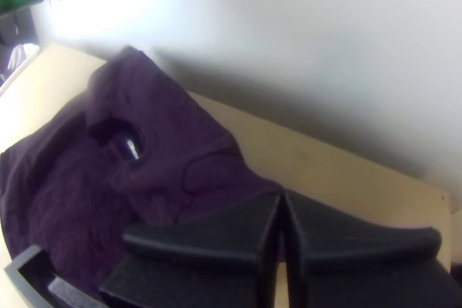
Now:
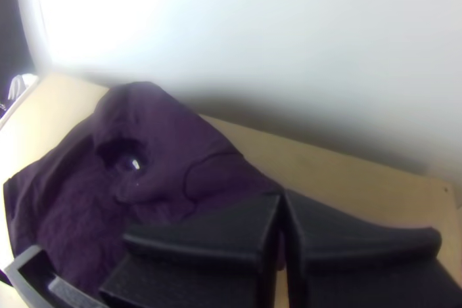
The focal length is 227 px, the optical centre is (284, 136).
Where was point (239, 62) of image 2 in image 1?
[244, 44]
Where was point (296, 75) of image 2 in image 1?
[301, 63]
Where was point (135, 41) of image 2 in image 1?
[138, 16]
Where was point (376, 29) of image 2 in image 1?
[391, 24]
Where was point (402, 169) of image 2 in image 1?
[400, 169]
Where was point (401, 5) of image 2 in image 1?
[419, 3]
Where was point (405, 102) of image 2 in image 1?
[412, 103]
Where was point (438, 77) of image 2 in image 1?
[449, 82]
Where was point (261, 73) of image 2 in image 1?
[266, 58]
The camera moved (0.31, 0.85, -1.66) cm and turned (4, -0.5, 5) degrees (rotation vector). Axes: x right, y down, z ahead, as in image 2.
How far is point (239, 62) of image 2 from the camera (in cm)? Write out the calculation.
In image 1: (244, 44)
Lens distortion: too large to triangulate
Depth by eye: about 42.5 cm
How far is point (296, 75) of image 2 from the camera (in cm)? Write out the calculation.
In image 1: (301, 63)
Lens distortion: small
Corrected for the turn = (301, 63) rotated by (-4, 0.5, -5) degrees = (297, 79)
Parallax in y = 79 - 75 = 4 px, too small to triangulate
Depth by eye: about 41.9 cm
